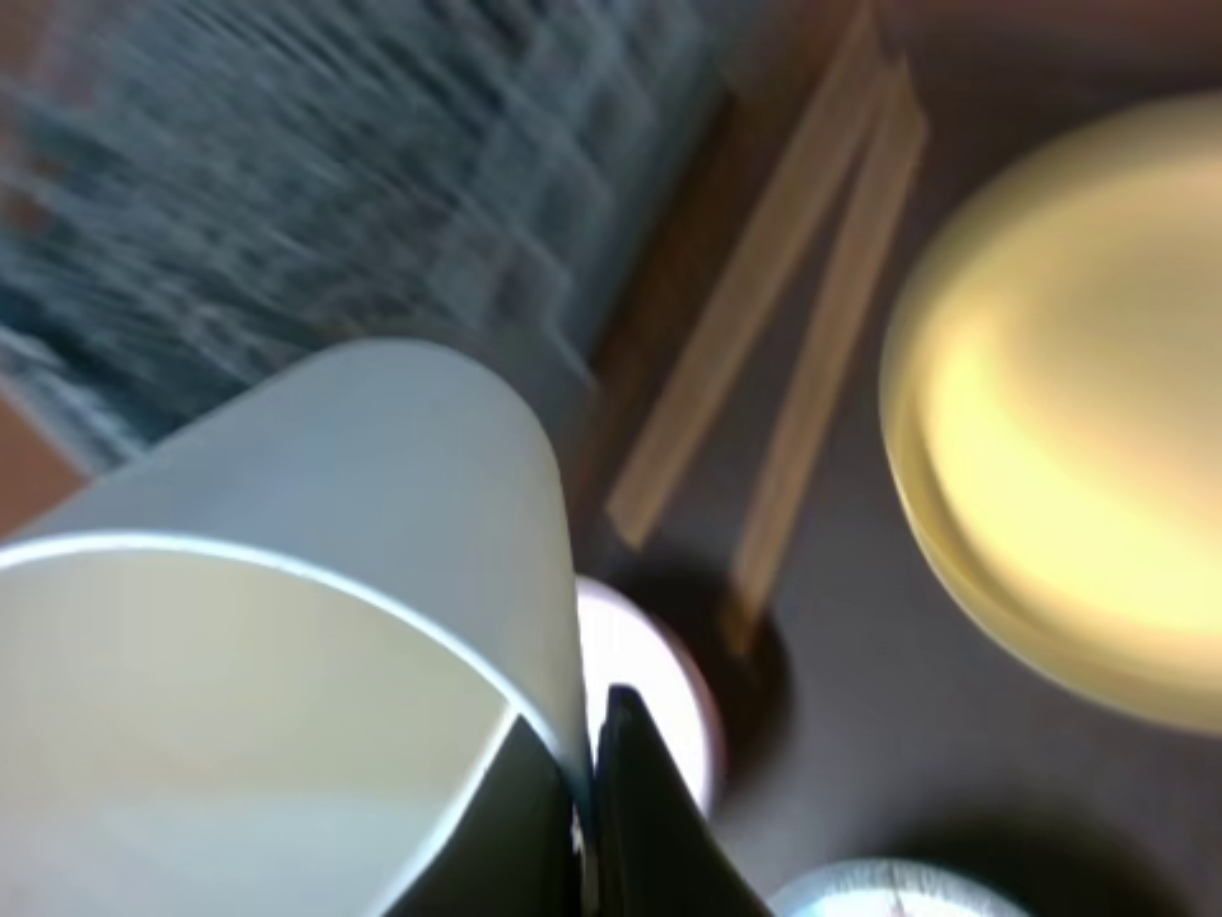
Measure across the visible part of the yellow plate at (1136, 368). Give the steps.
Real size ≈ 20.9 cm
Edges: (1137, 110), (1137, 711)
Size in pixels = 711 − 110 = 601 px
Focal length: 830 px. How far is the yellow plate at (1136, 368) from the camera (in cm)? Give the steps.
Distance = focal length × real size / size in pixels = 830 × 20.9 / 601 = 28.9 cm
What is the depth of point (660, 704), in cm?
31.1
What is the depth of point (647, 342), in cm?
38.3
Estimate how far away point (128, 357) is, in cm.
56.5
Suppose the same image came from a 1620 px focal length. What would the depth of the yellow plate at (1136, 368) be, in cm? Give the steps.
Distance = focal length × real size / size in pixels = 1620 × 20.9 / 601 = 56.3 cm
